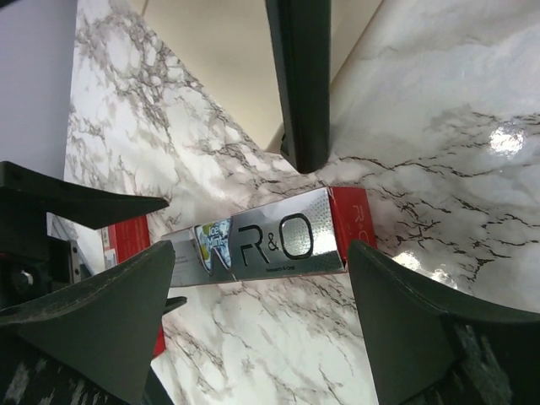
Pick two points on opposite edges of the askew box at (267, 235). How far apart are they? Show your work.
True span ≈ 4.4 cm
Edges: (262, 206), (276, 276)
Span in pixels = √((276 − 262)² + (276 − 206)²) = 71 px
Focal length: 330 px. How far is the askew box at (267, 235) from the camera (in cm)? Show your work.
Distance = focal length × true span ÷ span in pixels = 330 × 4.4 ÷ 71 = 20.5 cm
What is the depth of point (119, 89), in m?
0.45
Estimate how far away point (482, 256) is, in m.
0.16
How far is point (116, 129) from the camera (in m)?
0.46
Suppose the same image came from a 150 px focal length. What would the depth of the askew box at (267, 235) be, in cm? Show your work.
Distance = focal length × true span ÷ span in pixels = 150 × 4.4 ÷ 71 = 9.3 cm
